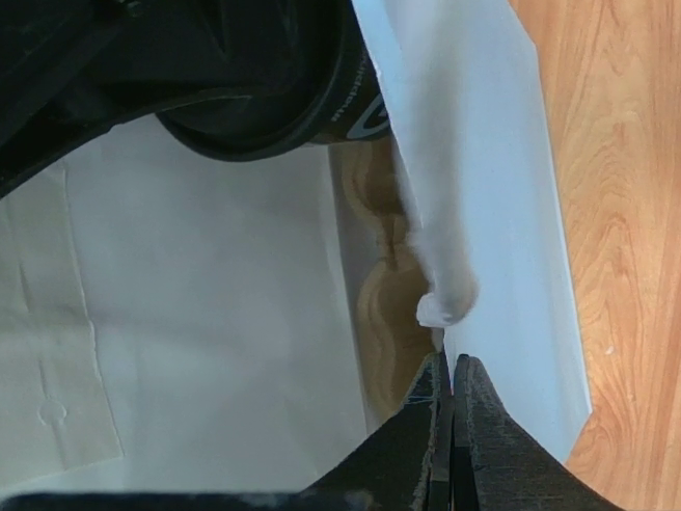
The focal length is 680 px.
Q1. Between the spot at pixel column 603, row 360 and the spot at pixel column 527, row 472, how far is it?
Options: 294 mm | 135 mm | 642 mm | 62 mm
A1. 294 mm

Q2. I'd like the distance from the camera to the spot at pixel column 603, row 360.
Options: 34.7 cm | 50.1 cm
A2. 34.7 cm

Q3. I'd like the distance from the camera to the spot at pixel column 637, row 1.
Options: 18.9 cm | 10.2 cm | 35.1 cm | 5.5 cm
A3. 35.1 cm

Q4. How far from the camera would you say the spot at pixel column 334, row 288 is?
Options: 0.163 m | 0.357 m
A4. 0.357 m

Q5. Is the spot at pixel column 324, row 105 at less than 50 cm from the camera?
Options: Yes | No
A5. Yes

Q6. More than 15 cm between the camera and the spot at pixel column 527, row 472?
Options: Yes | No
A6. No

